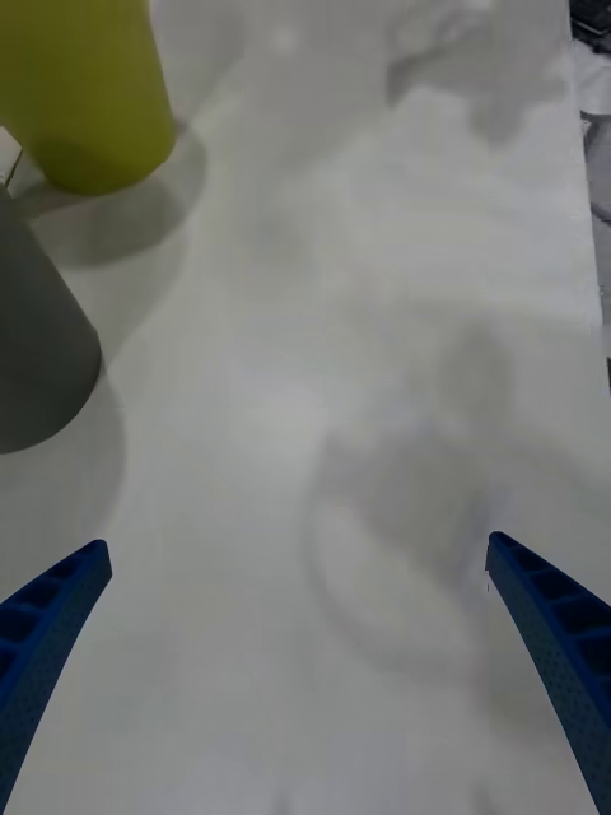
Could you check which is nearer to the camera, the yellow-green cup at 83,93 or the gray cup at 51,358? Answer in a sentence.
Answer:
Depth-wise, of the yellow-green cup at 83,93 and the gray cup at 51,358, the nearer is the gray cup.
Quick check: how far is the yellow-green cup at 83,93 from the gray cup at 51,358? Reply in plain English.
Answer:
Straight-line distance, the yellow-green cup at 83,93 to the gray cup at 51,358: 9.5 inches.
